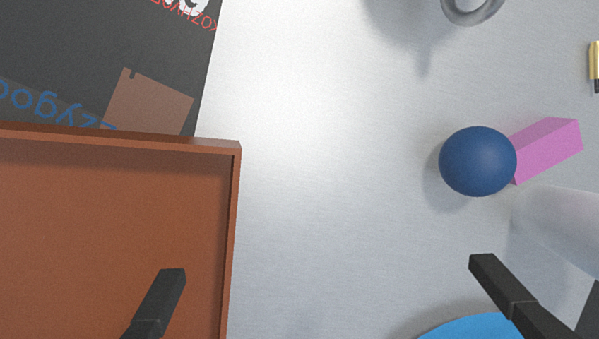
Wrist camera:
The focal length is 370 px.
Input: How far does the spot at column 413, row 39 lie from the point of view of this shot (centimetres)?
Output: 29.3
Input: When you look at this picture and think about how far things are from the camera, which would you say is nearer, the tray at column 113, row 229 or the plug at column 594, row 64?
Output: tray
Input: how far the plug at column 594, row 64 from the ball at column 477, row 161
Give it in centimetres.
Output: 16.4
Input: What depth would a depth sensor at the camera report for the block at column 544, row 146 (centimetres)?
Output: 30.5
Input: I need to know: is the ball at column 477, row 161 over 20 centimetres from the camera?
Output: Yes.
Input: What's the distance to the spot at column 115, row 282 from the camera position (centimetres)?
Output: 28.1
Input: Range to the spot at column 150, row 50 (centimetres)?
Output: 25.7
